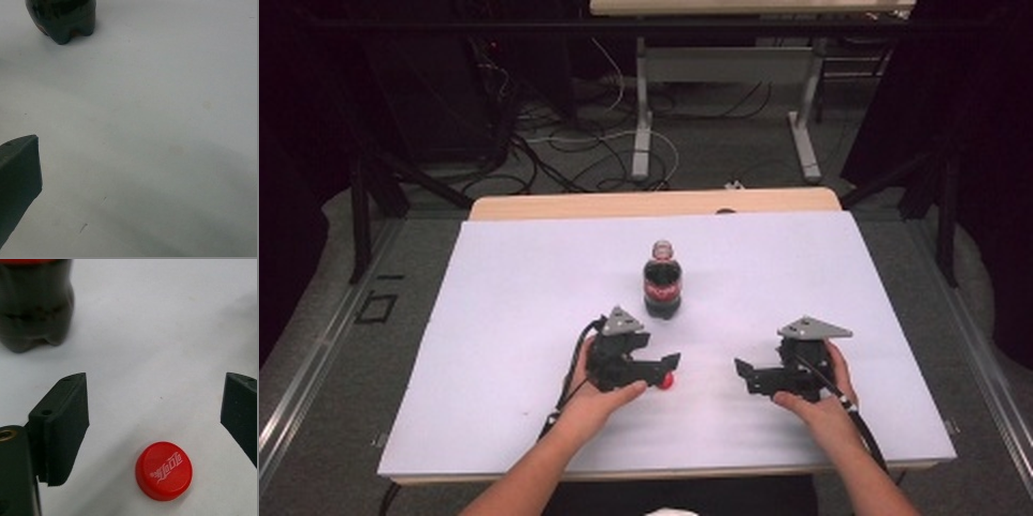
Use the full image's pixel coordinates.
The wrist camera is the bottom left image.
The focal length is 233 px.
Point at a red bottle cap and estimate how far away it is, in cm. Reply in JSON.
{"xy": [163, 470], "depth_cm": 12.6}
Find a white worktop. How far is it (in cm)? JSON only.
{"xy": [170, 339], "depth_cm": 20.6}
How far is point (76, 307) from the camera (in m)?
0.206
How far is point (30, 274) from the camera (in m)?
0.115
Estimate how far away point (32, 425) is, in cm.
7.0
